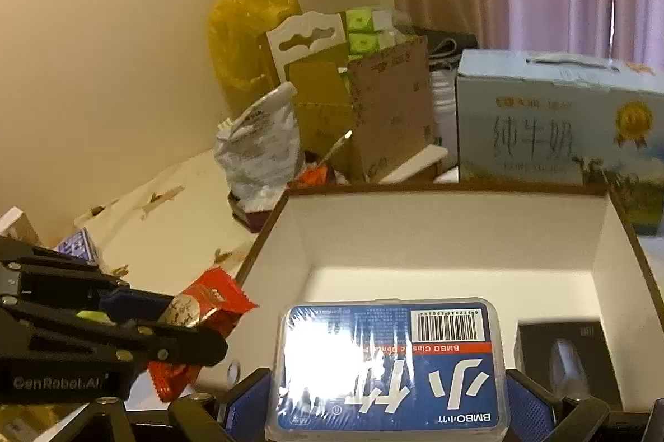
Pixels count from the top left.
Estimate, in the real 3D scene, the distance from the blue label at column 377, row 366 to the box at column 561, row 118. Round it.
About 0.39 metres.

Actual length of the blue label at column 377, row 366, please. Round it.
About 0.07 metres.

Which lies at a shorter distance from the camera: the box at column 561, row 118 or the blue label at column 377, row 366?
The blue label.

